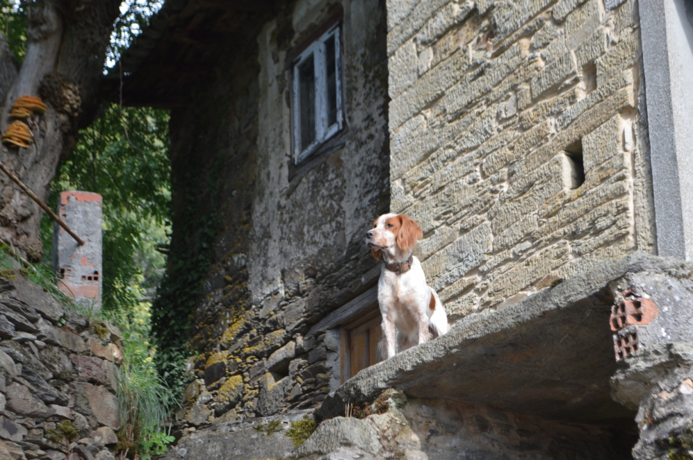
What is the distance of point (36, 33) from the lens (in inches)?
333

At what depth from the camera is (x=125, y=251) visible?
10.8 meters

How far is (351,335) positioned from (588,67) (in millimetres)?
3767

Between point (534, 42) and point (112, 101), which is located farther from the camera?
point (112, 101)

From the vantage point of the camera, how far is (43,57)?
844cm

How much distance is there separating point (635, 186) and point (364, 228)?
3.54 metres

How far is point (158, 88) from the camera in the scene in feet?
34.4

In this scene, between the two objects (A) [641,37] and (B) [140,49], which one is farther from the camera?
(B) [140,49]

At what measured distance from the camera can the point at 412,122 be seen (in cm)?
529

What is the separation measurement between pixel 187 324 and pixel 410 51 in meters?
4.80

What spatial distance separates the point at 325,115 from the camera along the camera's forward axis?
805cm

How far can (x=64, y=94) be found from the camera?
27.8 ft

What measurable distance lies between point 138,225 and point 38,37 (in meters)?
3.67

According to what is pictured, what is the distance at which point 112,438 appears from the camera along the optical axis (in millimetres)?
6262

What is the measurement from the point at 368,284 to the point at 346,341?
0.65m

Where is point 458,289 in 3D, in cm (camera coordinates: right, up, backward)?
(63, -33, -461)

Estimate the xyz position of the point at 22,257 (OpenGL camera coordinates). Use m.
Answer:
(-2.83, -0.24, -7.17)

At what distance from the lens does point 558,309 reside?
3377 millimetres

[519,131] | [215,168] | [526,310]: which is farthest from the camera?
[215,168]

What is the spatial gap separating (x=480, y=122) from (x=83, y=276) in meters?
3.91

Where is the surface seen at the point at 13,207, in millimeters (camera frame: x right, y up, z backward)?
(-3069, 208, -7566)

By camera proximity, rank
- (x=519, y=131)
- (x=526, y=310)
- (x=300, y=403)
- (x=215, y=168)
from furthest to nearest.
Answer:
(x=215, y=168) > (x=300, y=403) > (x=519, y=131) > (x=526, y=310)
